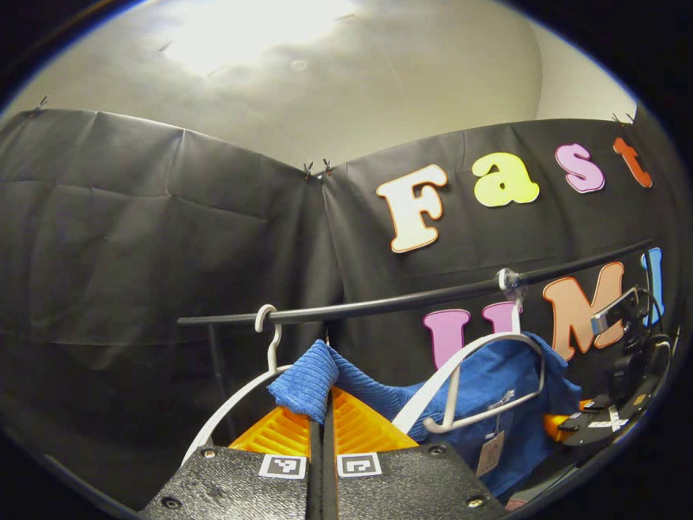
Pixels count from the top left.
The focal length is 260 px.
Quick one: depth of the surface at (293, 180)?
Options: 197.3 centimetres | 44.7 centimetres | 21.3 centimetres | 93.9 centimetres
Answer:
93.9 centimetres
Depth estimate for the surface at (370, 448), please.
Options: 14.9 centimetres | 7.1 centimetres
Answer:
7.1 centimetres
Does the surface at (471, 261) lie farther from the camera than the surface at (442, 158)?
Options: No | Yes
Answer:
No
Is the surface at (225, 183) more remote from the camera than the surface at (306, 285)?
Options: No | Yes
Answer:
No
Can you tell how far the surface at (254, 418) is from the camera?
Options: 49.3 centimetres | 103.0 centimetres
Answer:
49.3 centimetres
